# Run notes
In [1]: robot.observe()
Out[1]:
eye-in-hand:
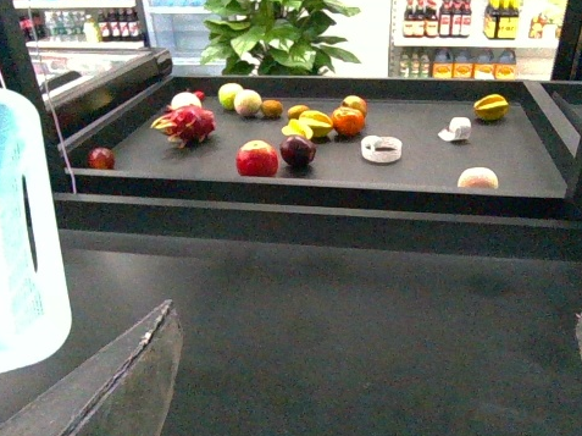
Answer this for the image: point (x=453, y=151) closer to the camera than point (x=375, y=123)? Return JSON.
{"value": true}
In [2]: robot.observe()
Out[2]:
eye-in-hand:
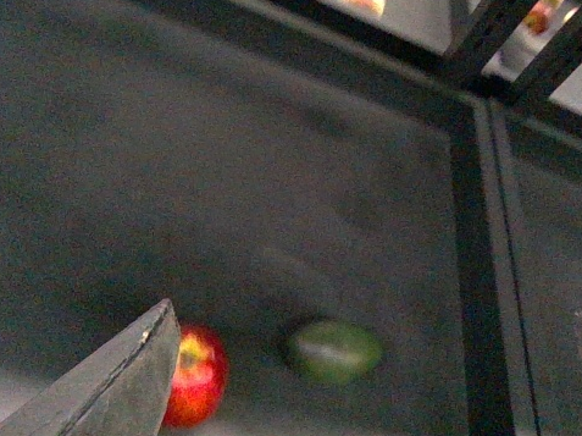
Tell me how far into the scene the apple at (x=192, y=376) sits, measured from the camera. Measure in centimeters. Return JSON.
{"value_cm": 36.4}
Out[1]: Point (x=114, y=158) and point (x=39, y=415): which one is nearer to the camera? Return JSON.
{"value": "point (x=39, y=415)"}
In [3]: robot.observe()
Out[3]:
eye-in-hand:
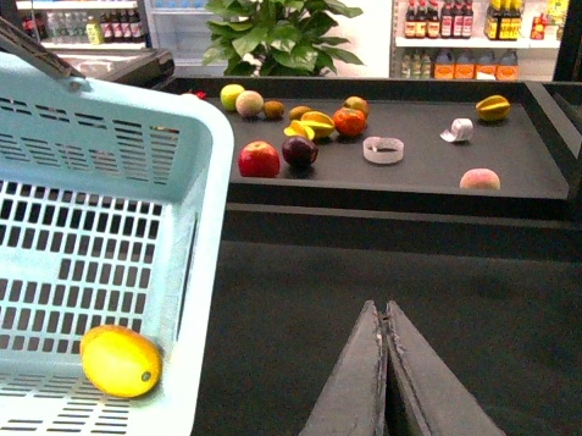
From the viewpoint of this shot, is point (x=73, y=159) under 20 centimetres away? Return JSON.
{"value": false}
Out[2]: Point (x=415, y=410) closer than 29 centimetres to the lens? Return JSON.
{"value": false}
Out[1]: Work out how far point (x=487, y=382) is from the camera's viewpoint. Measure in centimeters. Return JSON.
{"value_cm": 60.3}
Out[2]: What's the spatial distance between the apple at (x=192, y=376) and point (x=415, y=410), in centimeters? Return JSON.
{"value_cm": 24.0}
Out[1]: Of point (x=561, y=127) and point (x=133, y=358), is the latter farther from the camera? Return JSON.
{"value": false}
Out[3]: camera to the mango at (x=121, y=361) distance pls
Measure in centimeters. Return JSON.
{"value_cm": 44.8}
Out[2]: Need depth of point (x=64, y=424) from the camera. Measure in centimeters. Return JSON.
{"value_cm": 7.3}
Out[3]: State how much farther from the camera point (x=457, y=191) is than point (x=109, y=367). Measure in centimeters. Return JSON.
{"value_cm": 41.5}
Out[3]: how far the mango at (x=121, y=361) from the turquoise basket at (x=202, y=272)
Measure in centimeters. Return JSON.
{"value_cm": 13.7}
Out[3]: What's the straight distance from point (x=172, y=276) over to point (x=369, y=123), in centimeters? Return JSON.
{"value_cm": 93.5}
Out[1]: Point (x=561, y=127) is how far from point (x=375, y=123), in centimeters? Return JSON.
{"value_cm": 47.2}
